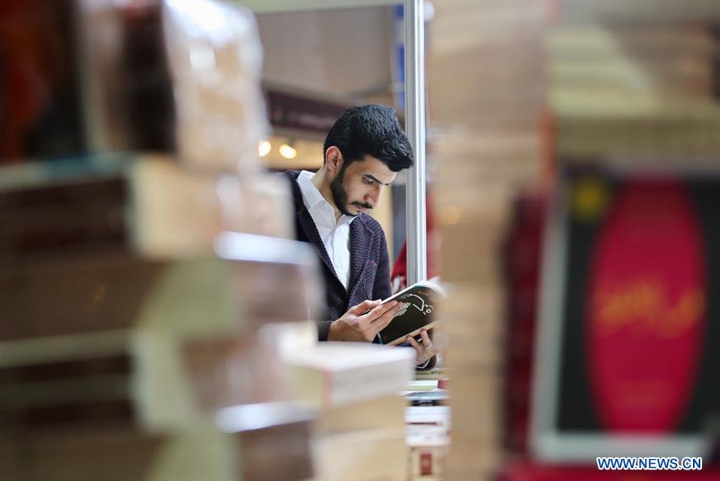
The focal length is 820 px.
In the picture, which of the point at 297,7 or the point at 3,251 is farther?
the point at 297,7

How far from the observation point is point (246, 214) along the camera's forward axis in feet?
3.29

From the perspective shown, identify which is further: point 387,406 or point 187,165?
point 387,406

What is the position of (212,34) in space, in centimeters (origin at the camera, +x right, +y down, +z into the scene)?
(-18, -25, 98)

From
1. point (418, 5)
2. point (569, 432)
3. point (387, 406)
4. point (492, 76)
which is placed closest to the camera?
point (569, 432)

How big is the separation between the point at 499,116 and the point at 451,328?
0.25 m

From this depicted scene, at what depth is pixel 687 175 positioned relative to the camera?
0.81 metres

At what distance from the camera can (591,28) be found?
871 millimetres

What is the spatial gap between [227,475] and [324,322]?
2.00m

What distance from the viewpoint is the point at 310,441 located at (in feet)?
3.38

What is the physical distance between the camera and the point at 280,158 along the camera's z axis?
4.82 m

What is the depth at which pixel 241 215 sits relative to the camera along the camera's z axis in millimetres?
994

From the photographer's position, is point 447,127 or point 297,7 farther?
point 297,7

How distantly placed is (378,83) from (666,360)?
4.49 metres

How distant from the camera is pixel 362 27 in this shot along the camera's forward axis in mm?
5057

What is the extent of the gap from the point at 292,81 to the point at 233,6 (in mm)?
4163

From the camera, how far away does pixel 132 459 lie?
0.95 meters

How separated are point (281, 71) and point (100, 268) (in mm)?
4407

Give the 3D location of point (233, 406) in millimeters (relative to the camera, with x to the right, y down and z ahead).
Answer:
(-147, 193, 961)

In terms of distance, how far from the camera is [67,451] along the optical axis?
95 cm

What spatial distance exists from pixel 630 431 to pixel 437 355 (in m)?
2.27

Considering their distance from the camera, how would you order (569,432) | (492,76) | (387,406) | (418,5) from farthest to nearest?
(418,5) → (387,406) → (492,76) → (569,432)

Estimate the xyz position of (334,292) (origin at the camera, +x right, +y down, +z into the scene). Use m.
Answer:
(-0.09, 0.20, 3.07)
